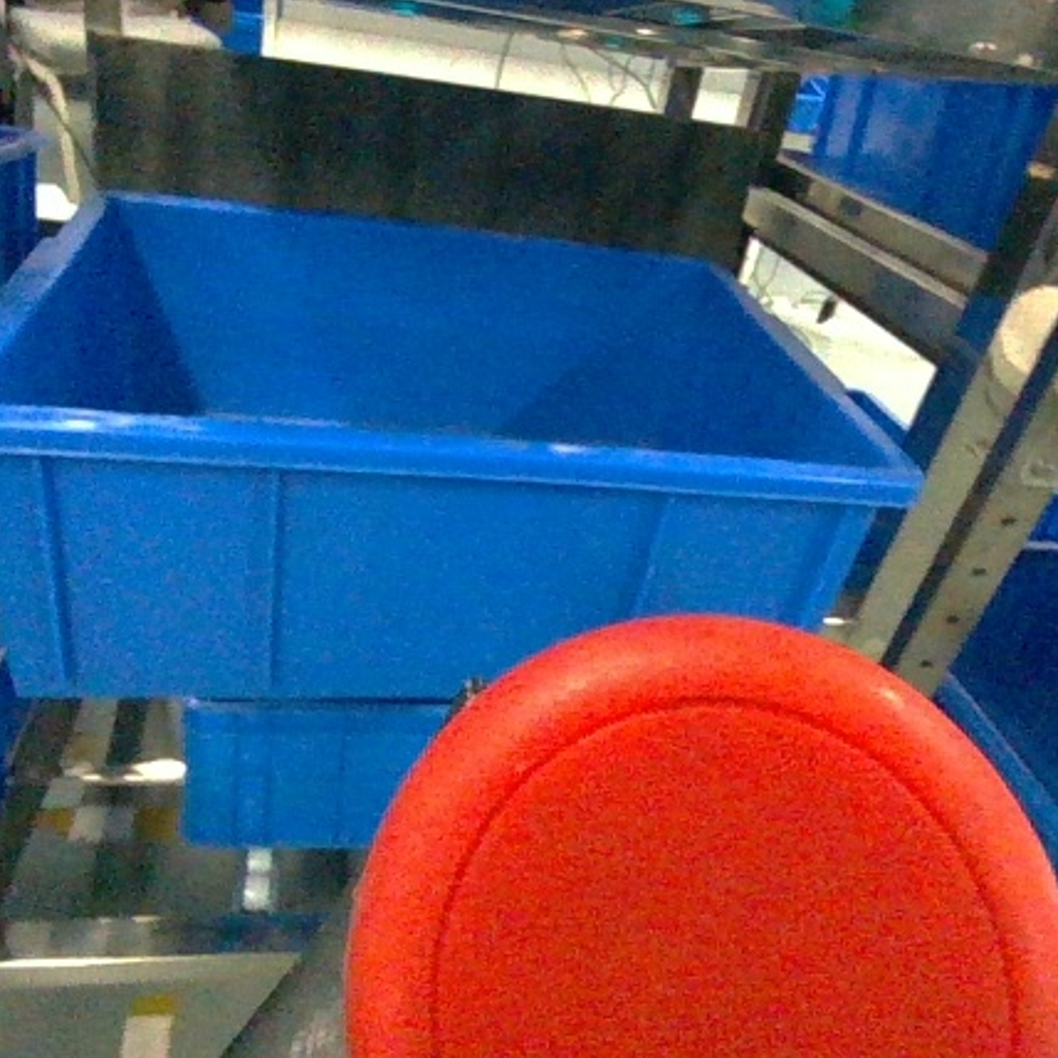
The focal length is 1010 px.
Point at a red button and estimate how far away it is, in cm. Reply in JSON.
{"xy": [715, 846], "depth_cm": 7.2}
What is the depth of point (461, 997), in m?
0.066
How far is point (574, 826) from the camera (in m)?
0.072
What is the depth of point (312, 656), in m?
0.492
